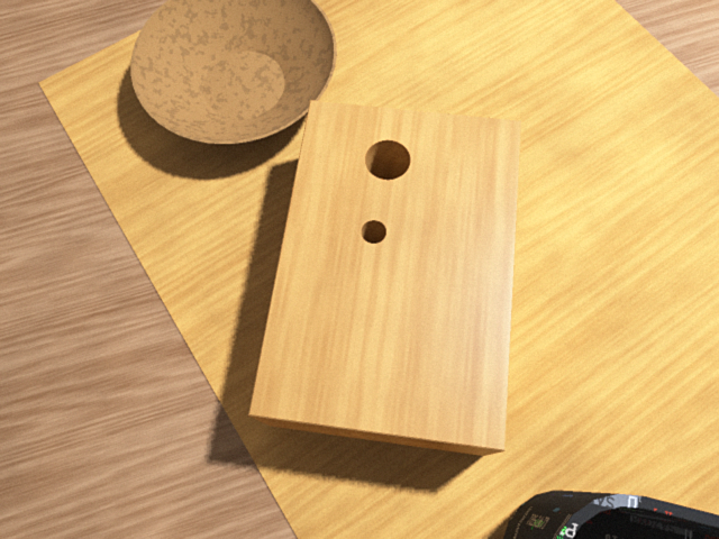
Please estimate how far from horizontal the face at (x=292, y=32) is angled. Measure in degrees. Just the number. 38
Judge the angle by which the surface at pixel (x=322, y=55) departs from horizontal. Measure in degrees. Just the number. 43
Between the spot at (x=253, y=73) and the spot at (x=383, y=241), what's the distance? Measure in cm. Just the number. 15.5
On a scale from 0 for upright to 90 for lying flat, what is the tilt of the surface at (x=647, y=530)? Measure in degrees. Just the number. 90
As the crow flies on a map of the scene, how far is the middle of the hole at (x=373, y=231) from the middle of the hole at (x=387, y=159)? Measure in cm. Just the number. 3.7
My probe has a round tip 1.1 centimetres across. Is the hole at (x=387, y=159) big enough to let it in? yes
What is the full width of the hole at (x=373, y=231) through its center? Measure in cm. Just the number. 1.1
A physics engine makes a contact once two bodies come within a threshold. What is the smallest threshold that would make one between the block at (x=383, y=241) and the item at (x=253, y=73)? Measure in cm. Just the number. 0.7
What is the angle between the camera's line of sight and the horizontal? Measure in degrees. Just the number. 70
